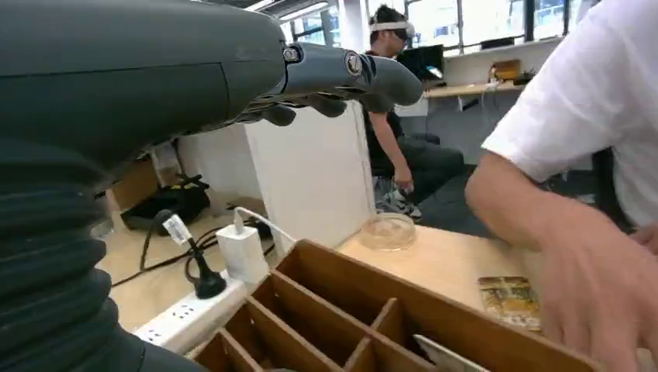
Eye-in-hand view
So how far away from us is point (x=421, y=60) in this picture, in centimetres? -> Point (x=421, y=60) appears at a camera distance of 283.3 centimetres.
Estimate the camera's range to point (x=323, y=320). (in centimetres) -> From the viewpoint of this photo, point (x=323, y=320) is 21.7 centimetres away.
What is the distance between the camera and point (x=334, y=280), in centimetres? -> From the lens, point (x=334, y=280) is about 24.4 centimetres away.
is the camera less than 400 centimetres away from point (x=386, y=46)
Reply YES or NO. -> YES
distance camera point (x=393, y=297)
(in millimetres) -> The distance between the lens and point (x=393, y=297) is 200 millimetres.
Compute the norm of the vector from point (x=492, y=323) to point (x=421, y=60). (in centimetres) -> The real-world distance between point (x=492, y=323) and point (x=421, y=60) is approximately 299.6 centimetres.
